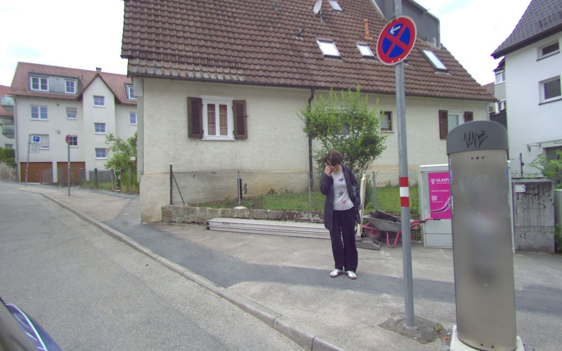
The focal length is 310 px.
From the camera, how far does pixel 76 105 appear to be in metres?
31.6

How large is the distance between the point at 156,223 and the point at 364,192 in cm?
588

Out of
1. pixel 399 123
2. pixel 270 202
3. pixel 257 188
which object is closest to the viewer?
pixel 270 202

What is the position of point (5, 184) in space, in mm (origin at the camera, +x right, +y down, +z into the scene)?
(-21710, 733, 24180)

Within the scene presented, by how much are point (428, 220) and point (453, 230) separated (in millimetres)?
500

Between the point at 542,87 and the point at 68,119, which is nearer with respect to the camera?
the point at 542,87

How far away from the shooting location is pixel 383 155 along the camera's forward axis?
729 cm

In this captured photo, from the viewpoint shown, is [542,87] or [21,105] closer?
[542,87]

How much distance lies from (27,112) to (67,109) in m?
3.25

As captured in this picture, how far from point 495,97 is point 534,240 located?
383 inches

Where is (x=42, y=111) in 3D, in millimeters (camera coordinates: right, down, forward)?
(-23667, -6183, 30460)

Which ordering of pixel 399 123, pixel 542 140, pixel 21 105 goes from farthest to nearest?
pixel 21 105 > pixel 542 140 > pixel 399 123

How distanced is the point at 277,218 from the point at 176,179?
3.07 metres

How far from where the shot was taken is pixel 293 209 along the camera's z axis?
706 cm

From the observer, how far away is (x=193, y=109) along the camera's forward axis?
8.63 meters

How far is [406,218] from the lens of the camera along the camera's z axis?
5948 mm

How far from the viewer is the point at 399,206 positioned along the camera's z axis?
6732 millimetres

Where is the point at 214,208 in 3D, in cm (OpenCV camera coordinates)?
(-164, 79, 757)

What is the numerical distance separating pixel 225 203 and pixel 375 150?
390 centimetres

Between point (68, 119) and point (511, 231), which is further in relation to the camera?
point (68, 119)

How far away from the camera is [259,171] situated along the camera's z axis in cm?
924

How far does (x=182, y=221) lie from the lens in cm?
786

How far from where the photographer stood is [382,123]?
285 inches
